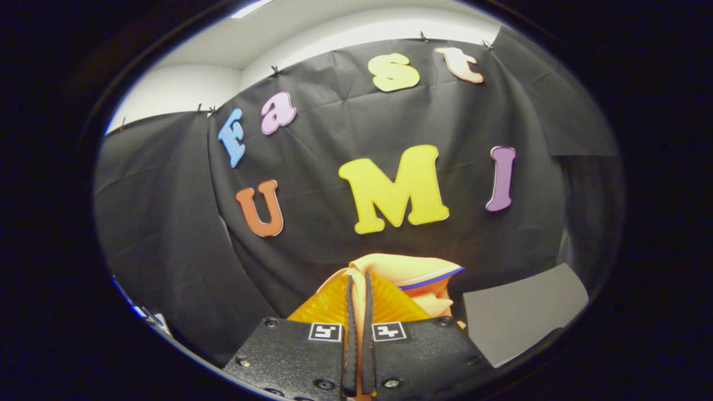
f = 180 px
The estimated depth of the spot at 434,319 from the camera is 0.064 meters.
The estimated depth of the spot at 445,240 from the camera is 0.628 meters.
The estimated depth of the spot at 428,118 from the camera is 0.547 meters.
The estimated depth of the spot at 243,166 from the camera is 0.747 meters.
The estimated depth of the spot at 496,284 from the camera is 0.607 meters.
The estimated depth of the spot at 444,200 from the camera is 0.595 meters.
